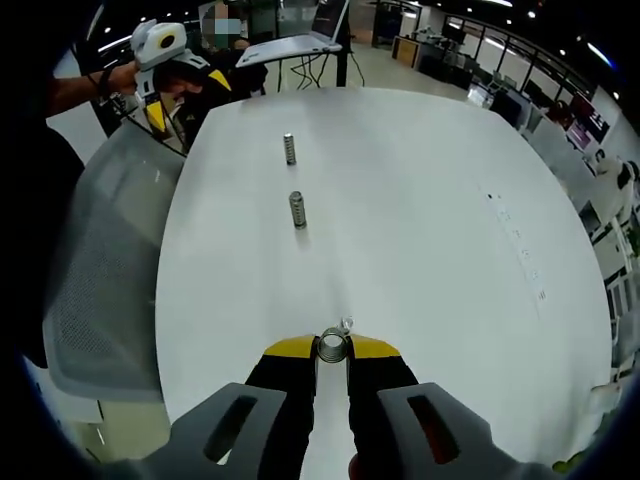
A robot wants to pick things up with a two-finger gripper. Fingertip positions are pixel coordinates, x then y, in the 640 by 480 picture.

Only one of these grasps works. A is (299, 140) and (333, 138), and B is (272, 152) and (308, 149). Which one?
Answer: B

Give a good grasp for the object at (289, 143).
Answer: [[280, 158], [298, 144]]

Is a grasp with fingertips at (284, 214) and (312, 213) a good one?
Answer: Yes

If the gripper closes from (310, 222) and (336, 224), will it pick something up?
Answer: No

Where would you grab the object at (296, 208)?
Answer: [[286, 212], [311, 213]]

